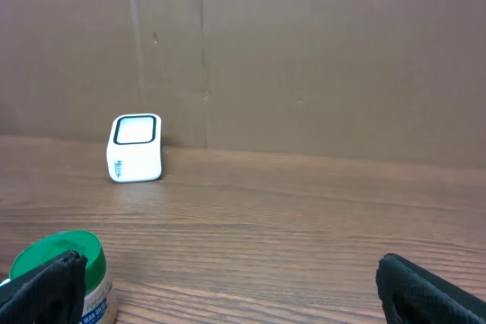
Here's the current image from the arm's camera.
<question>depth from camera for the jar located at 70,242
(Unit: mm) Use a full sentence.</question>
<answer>The camera is separated from the jar located at 70,242 by 254 mm.</answer>
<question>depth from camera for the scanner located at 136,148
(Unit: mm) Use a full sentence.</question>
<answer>The camera is separated from the scanner located at 136,148 by 503 mm.</answer>
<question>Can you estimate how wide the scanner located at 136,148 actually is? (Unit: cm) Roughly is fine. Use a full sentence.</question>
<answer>The width of the scanner located at 136,148 is 9 cm.</answer>
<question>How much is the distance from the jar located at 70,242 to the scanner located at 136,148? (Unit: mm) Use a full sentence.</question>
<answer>distance from the jar located at 70,242 to the scanner located at 136,148 is roughly 267 mm</answer>
